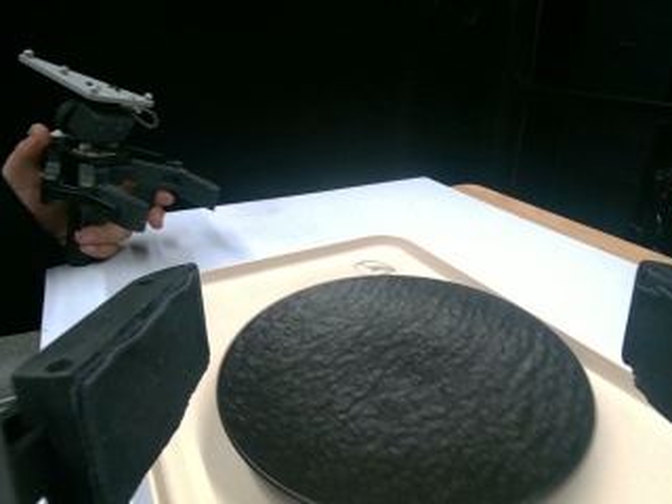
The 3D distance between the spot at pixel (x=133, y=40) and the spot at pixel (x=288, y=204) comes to 658mm.
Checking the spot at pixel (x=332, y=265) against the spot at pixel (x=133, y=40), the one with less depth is the spot at pixel (x=332, y=265).
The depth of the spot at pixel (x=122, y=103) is 403mm.
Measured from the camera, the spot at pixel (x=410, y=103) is 1365mm away.
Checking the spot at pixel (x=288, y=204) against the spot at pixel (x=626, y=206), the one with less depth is the spot at pixel (x=288, y=204).
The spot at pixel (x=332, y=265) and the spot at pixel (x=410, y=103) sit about 1061mm from each other.
